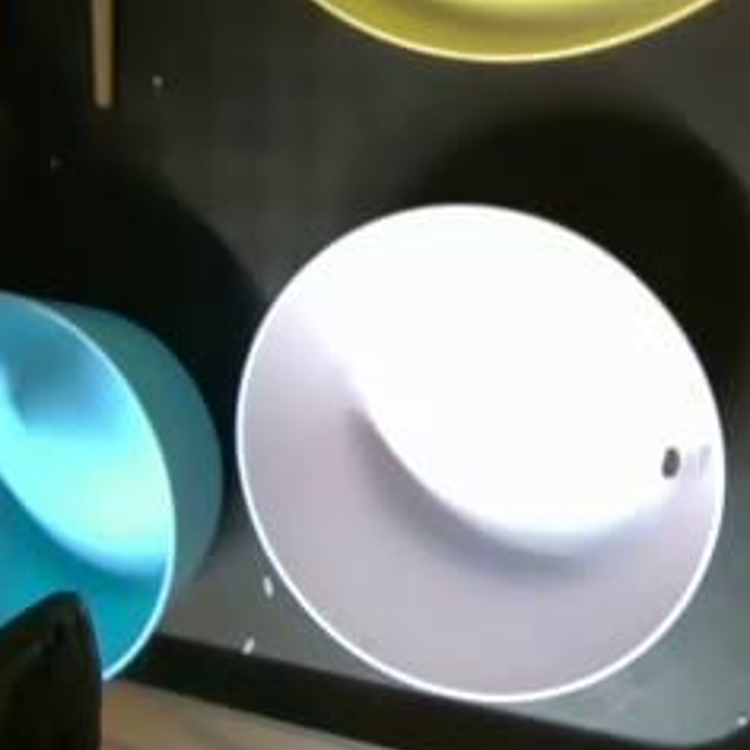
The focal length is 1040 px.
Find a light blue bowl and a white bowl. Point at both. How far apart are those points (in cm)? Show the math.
Light blue bowl: pixel (33, 382), depth: about 33.9 cm
White bowl: pixel (478, 430), depth: about 28.9 cm
Difference across the image: about 14.4 cm
Depth difference = 33.9 - 28.9 = 5.0 cm
Total distance = sqrt(difference across the image^2 + depth difference^2) = sqrt(14.4^2 + 5.0^2) = 15.2 cm
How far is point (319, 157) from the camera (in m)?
0.296
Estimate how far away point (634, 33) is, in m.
0.246
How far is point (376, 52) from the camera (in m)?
0.286
